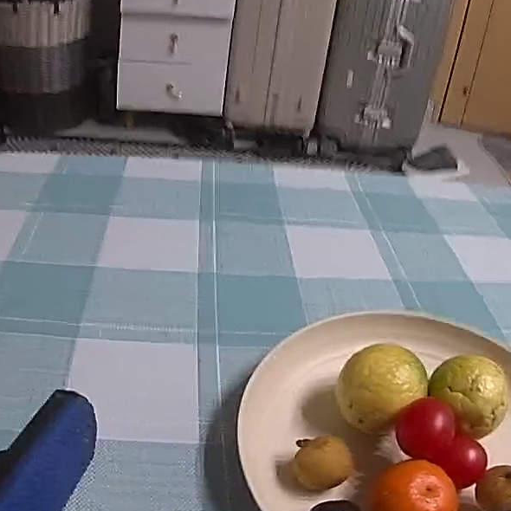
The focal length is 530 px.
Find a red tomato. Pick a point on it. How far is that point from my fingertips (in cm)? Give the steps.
Where the fingertips would meet: pixel (315, 381), depth ≈ 13.1 cm
Red tomato: pixel (424, 428), depth ≈ 28.0 cm
Forward = object depth - fingertip depth = 28.0 - 13.1 = 14.9 cm
Right of the fingertips ≈ 6.0 cm
Down from the fingertips ≈ 6.9 cm
Distance = √(forward² + right² + down²) = √(14.9² + 6.0² + 6.9²) = 17.5 cm
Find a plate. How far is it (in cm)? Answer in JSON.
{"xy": [289, 397], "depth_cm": 33.8}
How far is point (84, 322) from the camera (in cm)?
36.9
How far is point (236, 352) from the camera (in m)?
0.377
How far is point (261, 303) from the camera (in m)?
0.427
